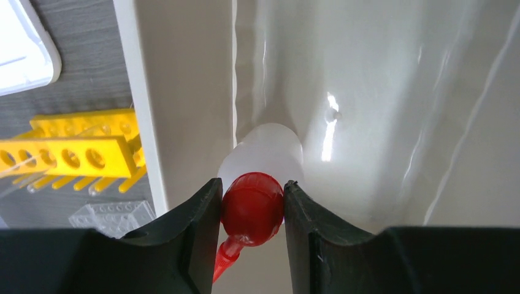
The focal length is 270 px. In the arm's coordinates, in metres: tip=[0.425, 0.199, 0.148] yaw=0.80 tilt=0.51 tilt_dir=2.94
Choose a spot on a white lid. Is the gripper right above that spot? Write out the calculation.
White lid: at (29, 56)
Where the gripper would land: (251, 182)
Offset right in the picture ≈ -0.315 m
Offset up in the picture ≈ 0.045 m
Picture right, in the arm's axes = (cos(yaw), sin(yaw)) = (cos(0.80), sin(0.80)) = (0.697, 0.717)
Picture up, in the arm's axes = (-sin(yaw), cos(yaw)) = (-0.717, 0.697)
Move = offset right × picture right + offset up × picture up = -0.315 × (0.697, 0.717) + 0.045 × (-0.717, 0.697) = (-0.252, -0.194) m
Target = tip + move = (0.425, 0.199) + (-0.252, -0.194) = (0.173, 0.005) m
Distance to move = √((-0.252)² + (-0.194)²) = 0.318 m
Lined up (within 0.02 m)? 0.318 ≥ 0.02, so no
